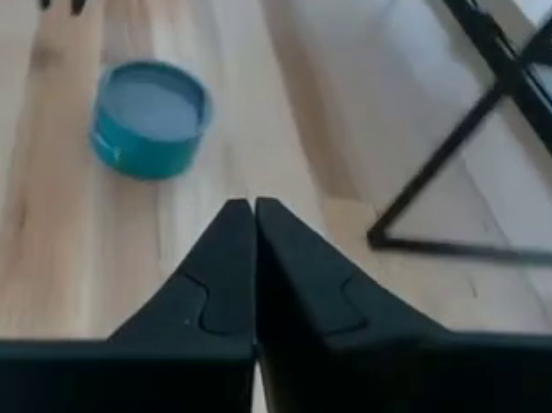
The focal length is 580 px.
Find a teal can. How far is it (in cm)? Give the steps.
Location: (154, 99)
Endpoints: (94, 108), (204, 131)
Apparent size = sqrt((204 - 94)**2 + (131 - 108)**2) = 112 px
Actual size ~ 6.0 cm
Distance = focal length * actual size / apparent size = 580 * 6.0 / 112 = 31.1 cm
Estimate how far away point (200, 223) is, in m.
0.30
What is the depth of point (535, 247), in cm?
36.6
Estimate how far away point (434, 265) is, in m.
0.33
